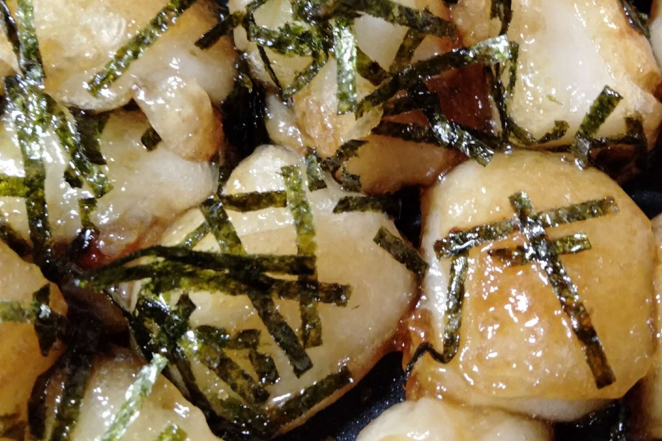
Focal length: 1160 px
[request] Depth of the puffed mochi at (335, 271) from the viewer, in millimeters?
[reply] Approx. 158 millimeters
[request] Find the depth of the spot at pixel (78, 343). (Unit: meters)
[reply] Approx. 0.160 meters
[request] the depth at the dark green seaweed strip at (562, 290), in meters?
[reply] Approx. 0.151 meters
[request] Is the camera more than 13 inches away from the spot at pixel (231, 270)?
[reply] No
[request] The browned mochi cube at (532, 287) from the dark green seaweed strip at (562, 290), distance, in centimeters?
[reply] Approx. 0.4 centimeters
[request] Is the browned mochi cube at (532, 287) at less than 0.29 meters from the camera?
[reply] Yes
